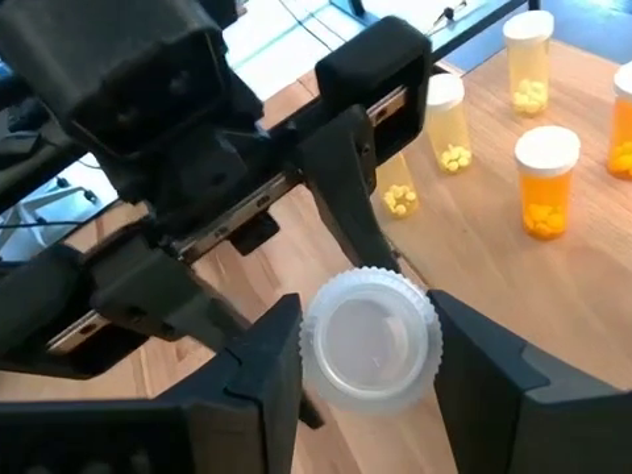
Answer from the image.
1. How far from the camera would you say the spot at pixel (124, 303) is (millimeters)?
roughly 142 mm
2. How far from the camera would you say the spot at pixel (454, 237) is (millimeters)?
roughly 256 mm
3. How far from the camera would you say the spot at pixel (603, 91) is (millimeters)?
roughly 277 mm
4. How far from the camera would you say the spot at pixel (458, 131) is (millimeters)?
roughly 263 mm
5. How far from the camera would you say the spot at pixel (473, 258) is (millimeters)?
roughly 244 mm
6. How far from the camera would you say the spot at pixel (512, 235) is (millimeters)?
roughly 242 mm
